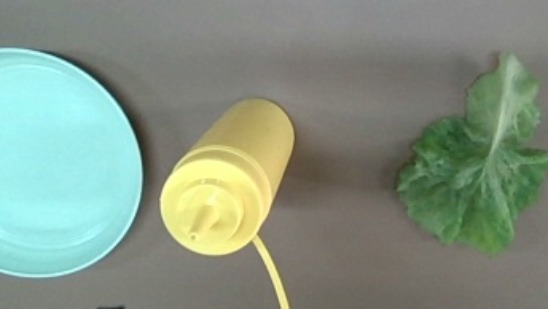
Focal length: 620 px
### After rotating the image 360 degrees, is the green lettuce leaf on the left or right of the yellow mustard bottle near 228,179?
Right

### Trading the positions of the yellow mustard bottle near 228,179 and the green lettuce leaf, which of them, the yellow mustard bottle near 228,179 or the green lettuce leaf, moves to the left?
The green lettuce leaf

